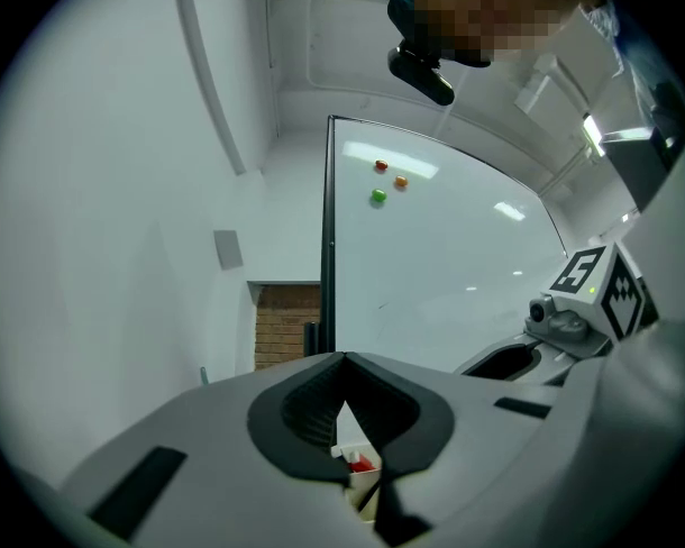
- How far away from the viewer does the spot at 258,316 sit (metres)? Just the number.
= 0.998
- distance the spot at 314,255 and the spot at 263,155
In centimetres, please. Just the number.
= 102.7
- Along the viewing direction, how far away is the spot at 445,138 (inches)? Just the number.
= 58.7
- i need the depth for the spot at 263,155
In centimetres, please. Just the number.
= 118.4
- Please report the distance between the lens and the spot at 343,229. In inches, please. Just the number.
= 10.4
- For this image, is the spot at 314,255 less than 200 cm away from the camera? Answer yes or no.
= Yes
